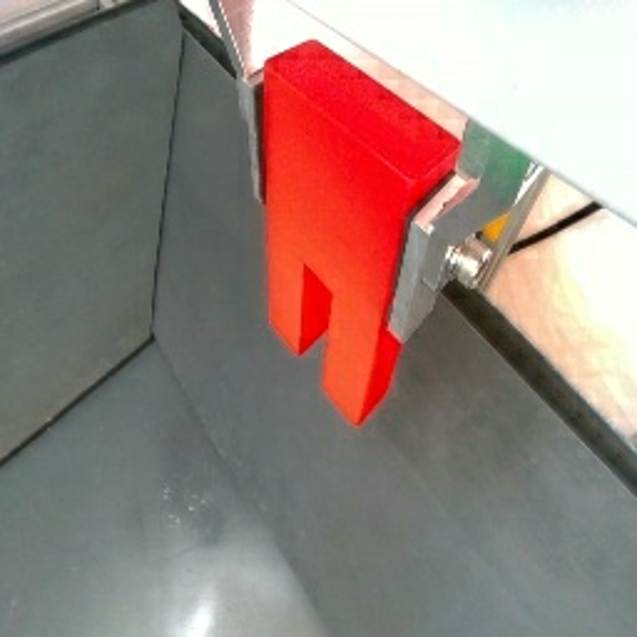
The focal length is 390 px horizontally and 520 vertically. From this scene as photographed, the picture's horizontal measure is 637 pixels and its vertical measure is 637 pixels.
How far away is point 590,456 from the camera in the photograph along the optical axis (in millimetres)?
215

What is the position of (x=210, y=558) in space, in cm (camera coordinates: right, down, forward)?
(-8.3, 14.7, 32.0)

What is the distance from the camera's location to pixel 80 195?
34.7 centimetres

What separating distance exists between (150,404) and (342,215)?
0.999 ft

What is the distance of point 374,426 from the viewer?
0.905 feet

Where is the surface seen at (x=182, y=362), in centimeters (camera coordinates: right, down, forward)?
(-12.2, 2.9, 37.1)

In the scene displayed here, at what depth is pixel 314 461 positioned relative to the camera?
0.299 metres

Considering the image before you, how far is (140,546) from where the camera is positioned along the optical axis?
0.322m

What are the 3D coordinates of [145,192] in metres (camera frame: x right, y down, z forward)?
(-0.161, -0.094, 0.376)

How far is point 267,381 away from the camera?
0.322 metres

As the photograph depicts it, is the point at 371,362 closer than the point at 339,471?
Yes

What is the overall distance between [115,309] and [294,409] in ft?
0.644

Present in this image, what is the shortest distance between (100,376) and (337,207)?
0.328 metres

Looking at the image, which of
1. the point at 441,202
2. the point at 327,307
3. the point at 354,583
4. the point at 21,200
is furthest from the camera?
the point at 21,200

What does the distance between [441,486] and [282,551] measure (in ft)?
0.451

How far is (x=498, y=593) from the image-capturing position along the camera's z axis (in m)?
0.237

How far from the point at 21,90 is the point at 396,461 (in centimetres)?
36.7

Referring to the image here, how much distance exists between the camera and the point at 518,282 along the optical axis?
47.1 cm

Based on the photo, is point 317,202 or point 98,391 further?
point 98,391

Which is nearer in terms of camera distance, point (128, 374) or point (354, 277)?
point (354, 277)

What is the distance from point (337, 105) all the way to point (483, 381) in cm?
17.7

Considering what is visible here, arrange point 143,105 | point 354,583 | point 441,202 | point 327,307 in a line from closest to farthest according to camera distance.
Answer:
point 441,202
point 327,307
point 354,583
point 143,105

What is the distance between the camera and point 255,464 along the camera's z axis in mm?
328
